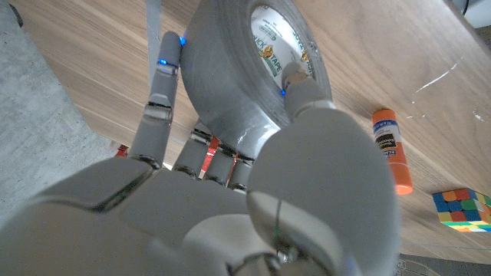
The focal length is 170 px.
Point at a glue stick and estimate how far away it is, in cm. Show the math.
Location: (386, 127)
Opposite edges: (381, 109), (401, 194)
Size in pixels = √((401 - 381)² + (194 - 109)²) = 87 px
True size ≈ 10.7 cm
Distance from the camera = focal length · true size / size in pixels = 170 · 10.7 / 87 = 20.9 cm
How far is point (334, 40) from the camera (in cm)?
18.7
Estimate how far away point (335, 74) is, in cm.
21.7
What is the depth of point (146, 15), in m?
0.221
